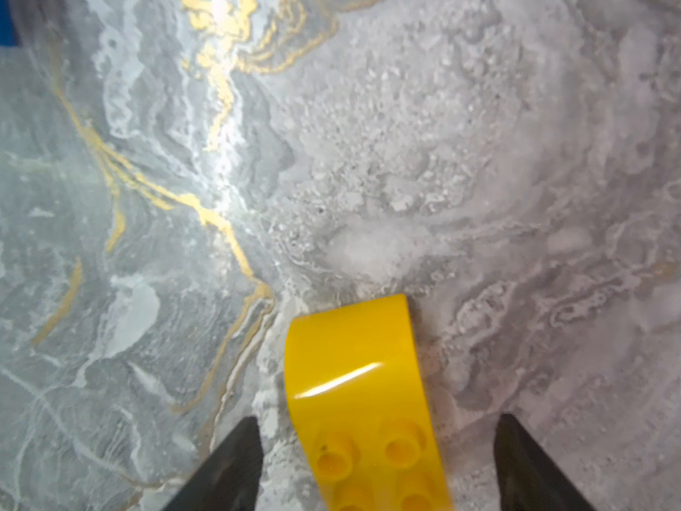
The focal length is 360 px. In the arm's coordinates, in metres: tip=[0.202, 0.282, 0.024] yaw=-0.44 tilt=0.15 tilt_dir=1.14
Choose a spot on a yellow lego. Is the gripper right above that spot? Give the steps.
Yellow lego: at (359, 411)
Spot straight below the gripper: (370, 437)
Offset right in the picture: about -0.003 m
Offset up in the picture: about 0.014 m
Picture right, in the arm's axes = (cos(yaw), sin(yaw)) = (cos(-0.44), sin(-0.44)) = (0.905, -0.426)
Picture up, in the arm's axes = (-sin(yaw), cos(yaw)) = (0.426, 0.905)
Move = offset right * picture right + offset up * picture up = -0.003 * (0.905, -0.426) + 0.014 * (0.426, 0.905) = (0.003, 0.014) m
New position = tip + move = (0.202, 0.282) + (0.003, 0.014) = (0.205, 0.296) m
Length of the move = sqrt(0.003^2 + 0.014^2) = 0.014 m
Lined up (within 0.02 m)? 0.014 < 0.02, so yes
